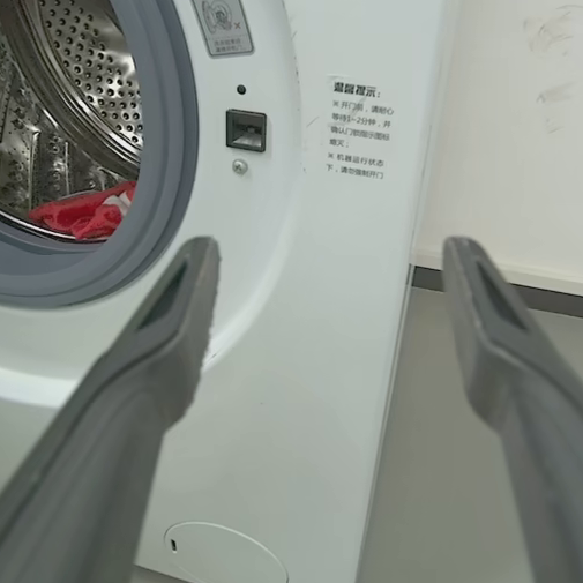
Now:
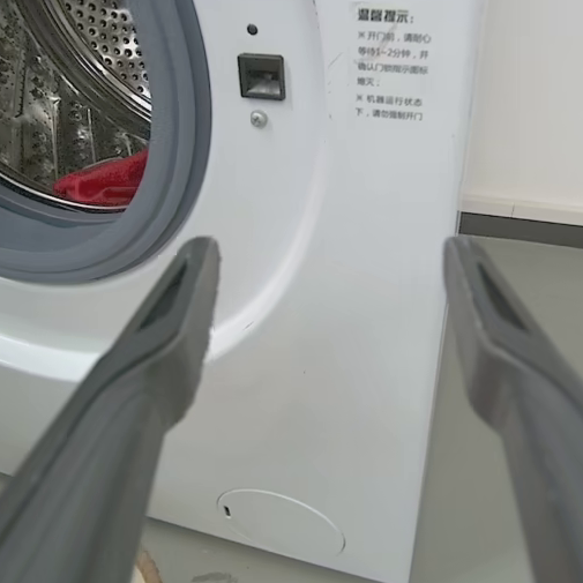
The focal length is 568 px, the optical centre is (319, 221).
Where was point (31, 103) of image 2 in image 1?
[11, 132]
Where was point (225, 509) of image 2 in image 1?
[172, 543]
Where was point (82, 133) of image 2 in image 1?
[58, 165]
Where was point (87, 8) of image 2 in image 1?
[75, 47]
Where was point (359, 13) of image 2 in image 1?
[335, 85]
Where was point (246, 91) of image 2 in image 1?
[231, 142]
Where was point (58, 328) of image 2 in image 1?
[25, 352]
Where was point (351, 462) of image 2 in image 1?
[300, 495]
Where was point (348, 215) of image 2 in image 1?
[313, 257]
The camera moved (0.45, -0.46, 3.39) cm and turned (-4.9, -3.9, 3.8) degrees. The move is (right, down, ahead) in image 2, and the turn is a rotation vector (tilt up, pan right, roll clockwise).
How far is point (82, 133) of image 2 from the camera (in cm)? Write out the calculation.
Same point in image 1: (58, 165)
Lens distortion: small
Corrected for the turn = (58, 165) rotated by (4.9, 3.9, -3.8) degrees = (96, 134)
Shift in x = 96 - 82 = 14 px
Pixels from centre = 96 - 319 = -223 px
Depth = (focal length * move right - pixels from centre * move ahead) / shift = (568 * 0.45 - (-223) * 3.39) / 14 = (255.6 - (-755.97)) / 14 = 1011.57 / 14 = 72.3 cm
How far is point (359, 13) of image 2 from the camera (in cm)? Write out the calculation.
Same point in image 1: (335, 85)
Lens distortion: small
Corrected for the turn = (335, 85) rotated by (4.9, 3.9, -3.8) degrees = (364, 30)
Shift in y = 30 - 13 = 17 px
Pixels from centre = 30 - 221 = -191 px
Depth = (focal length * move down - pixels from centre * move ahead) / shift = (568 * (-0.46) - (-191) * 3.39) / 17 = (-261.28 - (-647.49)) / 17 = 386.21 / 17 = 22.7 cm
